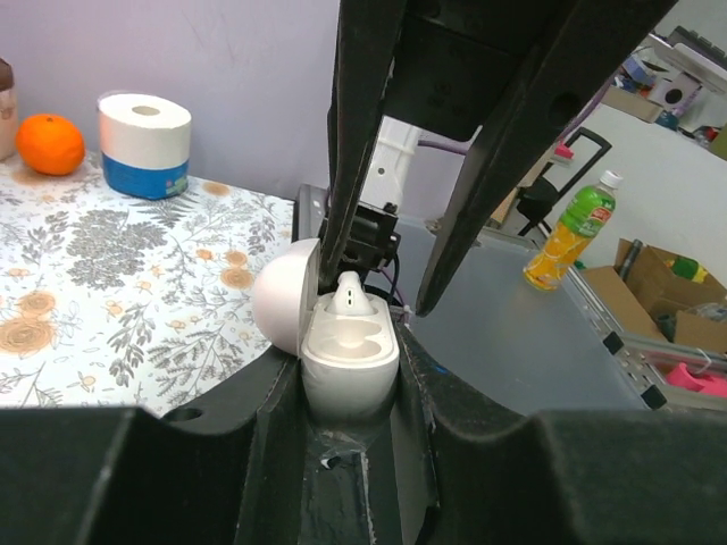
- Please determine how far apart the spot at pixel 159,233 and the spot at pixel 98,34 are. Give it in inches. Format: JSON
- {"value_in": 12.1}
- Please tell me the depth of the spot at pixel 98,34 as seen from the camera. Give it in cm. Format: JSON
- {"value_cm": 61.5}
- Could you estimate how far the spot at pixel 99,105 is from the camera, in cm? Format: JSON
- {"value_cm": 56.2}
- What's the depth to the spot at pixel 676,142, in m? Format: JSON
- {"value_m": 2.175}
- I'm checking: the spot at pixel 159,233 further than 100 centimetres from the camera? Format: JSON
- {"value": false}
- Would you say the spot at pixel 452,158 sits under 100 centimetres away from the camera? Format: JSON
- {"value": true}
